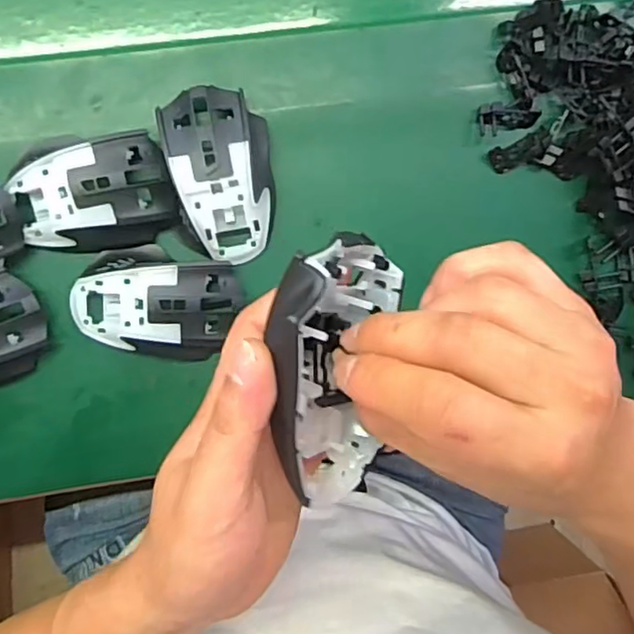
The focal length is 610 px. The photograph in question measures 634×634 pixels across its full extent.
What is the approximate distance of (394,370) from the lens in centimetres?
21.6

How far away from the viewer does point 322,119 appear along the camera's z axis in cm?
43.5

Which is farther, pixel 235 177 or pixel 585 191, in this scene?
pixel 585 191

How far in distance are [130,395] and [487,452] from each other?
0.983ft

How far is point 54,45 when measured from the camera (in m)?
0.42

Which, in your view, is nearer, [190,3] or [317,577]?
[317,577]

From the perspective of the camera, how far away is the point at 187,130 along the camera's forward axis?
0.40 metres

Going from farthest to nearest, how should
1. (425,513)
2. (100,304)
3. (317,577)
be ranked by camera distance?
(425,513), (100,304), (317,577)

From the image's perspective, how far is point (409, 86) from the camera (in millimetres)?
437

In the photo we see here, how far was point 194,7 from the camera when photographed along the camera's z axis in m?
0.43

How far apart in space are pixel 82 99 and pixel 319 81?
163mm

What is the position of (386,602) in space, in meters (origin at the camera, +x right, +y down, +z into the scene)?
(0.042, 0.173, 0.371)

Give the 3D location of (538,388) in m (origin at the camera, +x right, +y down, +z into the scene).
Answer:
(0.076, 0.025, 0.211)

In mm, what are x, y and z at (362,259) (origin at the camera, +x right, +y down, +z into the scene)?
(19, -24, 256)

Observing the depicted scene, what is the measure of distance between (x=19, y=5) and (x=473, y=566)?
51.1cm

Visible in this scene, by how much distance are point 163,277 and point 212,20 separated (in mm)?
185

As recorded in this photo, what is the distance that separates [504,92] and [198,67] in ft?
0.71

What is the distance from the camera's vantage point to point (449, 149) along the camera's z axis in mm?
444

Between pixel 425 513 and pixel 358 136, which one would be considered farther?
pixel 425 513

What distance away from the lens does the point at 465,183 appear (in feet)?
1.47

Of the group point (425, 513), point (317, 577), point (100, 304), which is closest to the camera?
point (317, 577)

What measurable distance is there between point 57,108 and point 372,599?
0.38 meters

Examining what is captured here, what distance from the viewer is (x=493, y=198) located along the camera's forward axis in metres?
0.45
